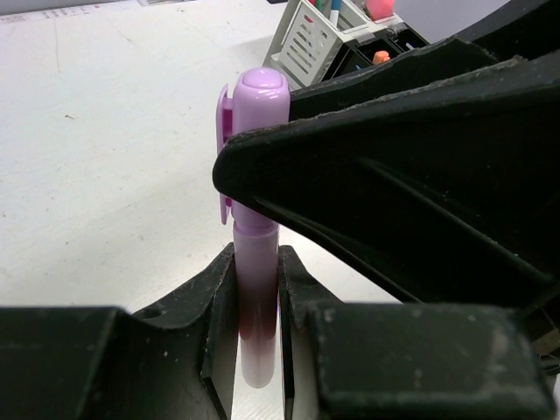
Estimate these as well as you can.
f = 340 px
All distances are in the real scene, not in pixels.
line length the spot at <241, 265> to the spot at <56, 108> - 409mm
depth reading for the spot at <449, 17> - 647mm
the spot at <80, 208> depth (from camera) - 358mm
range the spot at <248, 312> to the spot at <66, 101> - 417mm
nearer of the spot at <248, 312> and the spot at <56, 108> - the spot at <248, 312>
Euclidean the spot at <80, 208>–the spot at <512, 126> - 383mm
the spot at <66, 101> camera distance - 415mm
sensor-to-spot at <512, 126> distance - 66mm
